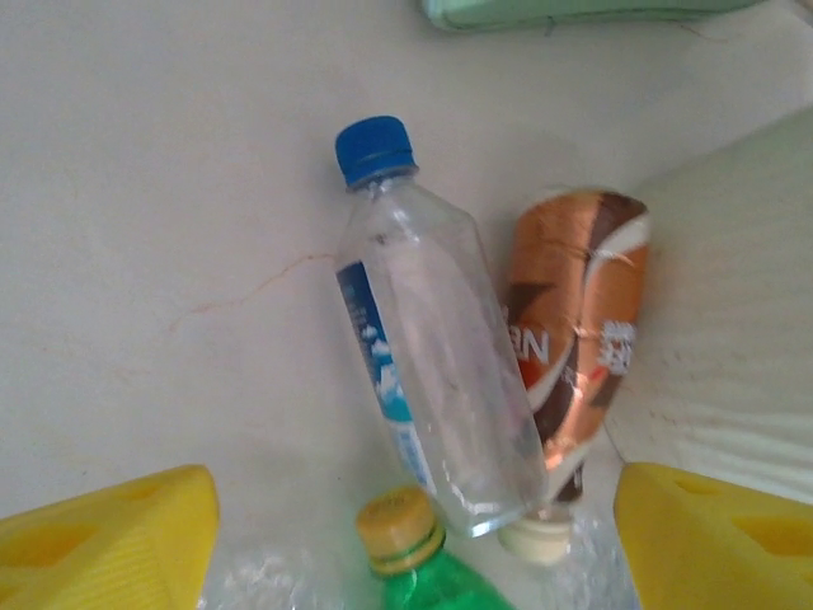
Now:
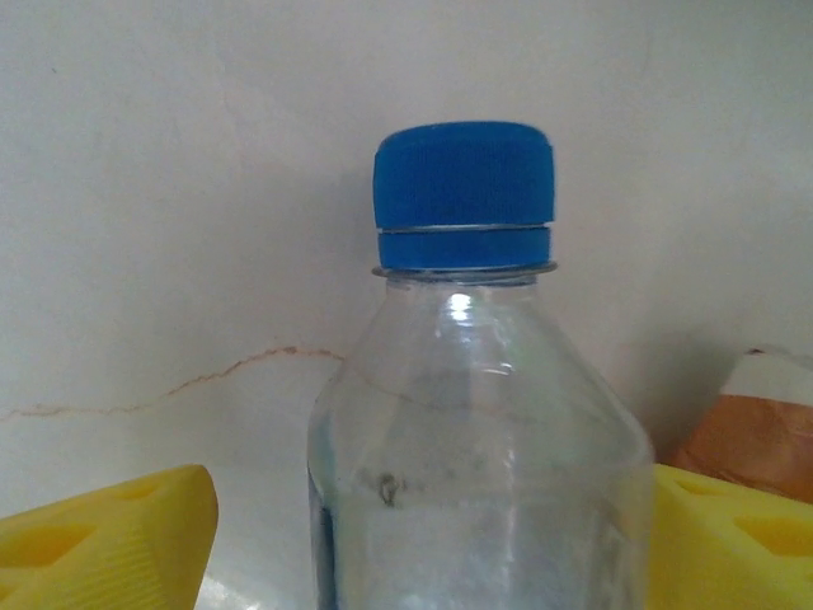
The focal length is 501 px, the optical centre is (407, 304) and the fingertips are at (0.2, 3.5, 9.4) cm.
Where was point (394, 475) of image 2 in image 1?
[381, 234]
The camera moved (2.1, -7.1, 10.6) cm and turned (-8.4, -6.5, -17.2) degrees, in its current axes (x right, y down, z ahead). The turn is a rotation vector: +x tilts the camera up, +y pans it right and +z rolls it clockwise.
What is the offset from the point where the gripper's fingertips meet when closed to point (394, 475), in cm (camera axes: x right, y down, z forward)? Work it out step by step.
Same point in image 1: (381, 234)
Lens distortion: small
Corrected for the turn = (381, 234) rotated by (8.4, 6.5, 17.2) degrees = (471, 162)
Parallax in y = 162 − 475 = -313 px
Pixels from centre = 162 − 304 = -142 px
Depth = (focal length × move down − pixels from centre × move ahead) / parallax = (501 × (-7.1) − (-142) × 10.6) / (-313) = (-3557.1 − (-1505.2)) / (-313) = -2051.9 / (-313) = 6.6 cm
Right of the camera = (x − centre x) × depth / focal length = (394 − 407) × 6.6 / 501 = -0.2 cm
Down from the camera = (y − centre y) × depth / focal length = (475 − 304) × 6.6 / 501 = 2.3 cm
From the fingertips = (right, down, depth) − fingertips = (-0.2, 2.3, 6.6) − (0.2, 3.5, 9.4) = (-0.4, -1.2, -2.8) cm
Between the fingers? no
